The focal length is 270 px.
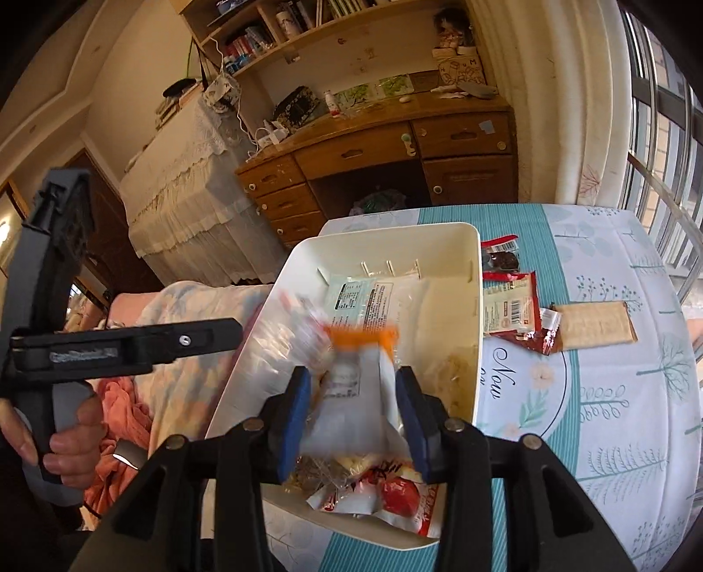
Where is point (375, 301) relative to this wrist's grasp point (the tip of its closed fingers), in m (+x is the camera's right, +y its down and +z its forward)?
(0.027, -0.039, 0.201)

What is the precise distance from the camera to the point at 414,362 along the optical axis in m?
0.297

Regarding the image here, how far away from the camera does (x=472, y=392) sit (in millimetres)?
186

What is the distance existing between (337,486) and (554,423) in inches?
8.51

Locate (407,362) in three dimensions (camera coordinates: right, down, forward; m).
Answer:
(0.063, 0.068, 0.300)

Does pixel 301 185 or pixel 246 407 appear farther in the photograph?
pixel 301 185

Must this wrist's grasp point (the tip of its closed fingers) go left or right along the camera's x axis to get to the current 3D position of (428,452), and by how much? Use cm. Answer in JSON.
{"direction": "right", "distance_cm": 2.1}

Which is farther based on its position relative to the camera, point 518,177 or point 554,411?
point 518,177

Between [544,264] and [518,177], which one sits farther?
[518,177]

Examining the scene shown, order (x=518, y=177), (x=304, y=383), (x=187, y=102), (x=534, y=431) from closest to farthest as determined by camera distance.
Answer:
(x=304, y=383), (x=534, y=431), (x=518, y=177), (x=187, y=102)

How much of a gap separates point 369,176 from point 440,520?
4.882 feet

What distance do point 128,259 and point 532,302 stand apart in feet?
10.940

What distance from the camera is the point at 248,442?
2.66 inches

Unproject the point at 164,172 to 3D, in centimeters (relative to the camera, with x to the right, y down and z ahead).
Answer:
(-116.5, -81.0, 122.3)

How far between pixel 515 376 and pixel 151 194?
6.929 ft

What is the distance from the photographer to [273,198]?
1.189 metres

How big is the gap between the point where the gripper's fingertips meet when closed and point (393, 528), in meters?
0.147

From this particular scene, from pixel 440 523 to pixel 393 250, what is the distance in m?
0.307

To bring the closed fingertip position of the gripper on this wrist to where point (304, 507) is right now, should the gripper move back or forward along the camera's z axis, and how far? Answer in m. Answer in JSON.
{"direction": "forward", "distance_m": 0.050}

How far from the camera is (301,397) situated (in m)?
0.096

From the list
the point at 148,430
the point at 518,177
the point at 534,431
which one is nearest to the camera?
the point at 534,431

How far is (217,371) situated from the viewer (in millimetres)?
578

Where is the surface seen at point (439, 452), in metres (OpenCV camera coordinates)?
(0.025, 0.044, 0.067)

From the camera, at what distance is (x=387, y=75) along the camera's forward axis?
0.975 metres

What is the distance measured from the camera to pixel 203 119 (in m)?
0.967

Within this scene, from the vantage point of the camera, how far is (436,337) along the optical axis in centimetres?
30.6

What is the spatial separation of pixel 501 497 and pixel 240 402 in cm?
28.5
